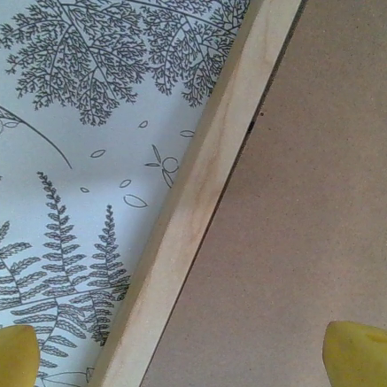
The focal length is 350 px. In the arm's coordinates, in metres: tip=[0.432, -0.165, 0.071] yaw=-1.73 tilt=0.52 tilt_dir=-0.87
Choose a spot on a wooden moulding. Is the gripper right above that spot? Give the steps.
Wooden moulding: at (188, 222)
Spot straight below the gripper: (145, 300)
Offset right in the picture ≈ 0.018 m
Offset up in the picture ≈ 0.029 m
Picture right, in the arm's axes = (cos(yaw), sin(yaw)) = (cos(-1.73), sin(-1.73)) = (-0.159, -0.987)
Picture up, in the arm's axes = (-sin(yaw), cos(yaw)) = (0.987, -0.159)
Move = offset right * picture right + offset up * picture up = 0.018 * (-0.159, -0.987) + 0.029 * (0.987, -0.159) = (0.026, -0.022) m
Target = tip + move = (0.432, -0.165) + (0.026, -0.022) = (0.458, -0.187) m
Distance to move = sqrt(0.026^2 + (-0.022)^2) = 0.034 m
Lined up (within 0.02 m)? 0.034 >= 0.02, so no
